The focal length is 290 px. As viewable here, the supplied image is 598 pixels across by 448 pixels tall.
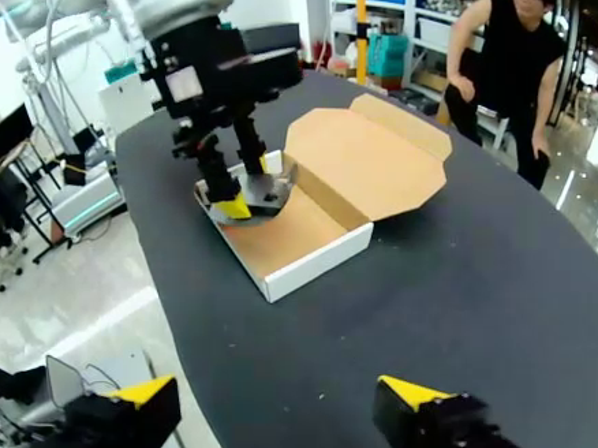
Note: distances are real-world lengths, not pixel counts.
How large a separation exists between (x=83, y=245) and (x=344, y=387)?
183.5 cm

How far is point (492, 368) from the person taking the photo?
230 millimetres

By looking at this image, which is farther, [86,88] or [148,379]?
[86,88]

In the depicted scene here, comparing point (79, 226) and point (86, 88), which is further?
point (86, 88)

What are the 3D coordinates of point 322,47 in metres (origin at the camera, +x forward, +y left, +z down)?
(3.241, -0.358, -2.343)

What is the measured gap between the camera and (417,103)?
2.394m

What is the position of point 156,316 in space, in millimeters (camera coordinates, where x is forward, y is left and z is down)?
(1086, 621, 387)

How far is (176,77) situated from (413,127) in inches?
12.52

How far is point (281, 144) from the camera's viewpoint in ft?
1.753

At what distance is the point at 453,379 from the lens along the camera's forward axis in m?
0.228

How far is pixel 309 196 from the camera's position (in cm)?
41.5

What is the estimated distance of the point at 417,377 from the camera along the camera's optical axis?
0.233m

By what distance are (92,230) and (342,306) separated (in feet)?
6.060

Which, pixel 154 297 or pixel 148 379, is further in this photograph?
pixel 154 297

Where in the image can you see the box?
[316, 264]

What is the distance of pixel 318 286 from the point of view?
0.312 metres

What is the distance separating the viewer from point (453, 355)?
9.67 inches

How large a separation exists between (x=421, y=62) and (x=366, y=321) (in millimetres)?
3295
